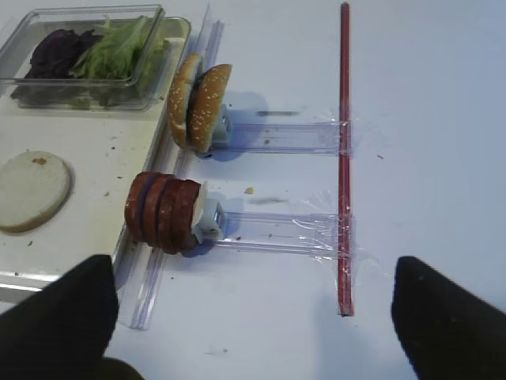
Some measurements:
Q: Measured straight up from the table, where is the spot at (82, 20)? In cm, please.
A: 3.3 cm
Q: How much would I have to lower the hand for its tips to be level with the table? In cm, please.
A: 20.5 cm
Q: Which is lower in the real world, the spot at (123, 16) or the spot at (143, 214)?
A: the spot at (123, 16)
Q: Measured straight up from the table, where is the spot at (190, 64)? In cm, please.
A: 9.4 cm
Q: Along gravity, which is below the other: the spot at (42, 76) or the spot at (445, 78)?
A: the spot at (445, 78)
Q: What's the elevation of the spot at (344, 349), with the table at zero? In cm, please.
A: 0.0 cm
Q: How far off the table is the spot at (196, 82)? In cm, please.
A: 8.0 cm
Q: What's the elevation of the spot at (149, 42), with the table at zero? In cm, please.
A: 4.2 cm
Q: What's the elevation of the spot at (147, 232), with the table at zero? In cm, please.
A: 5.0 cm
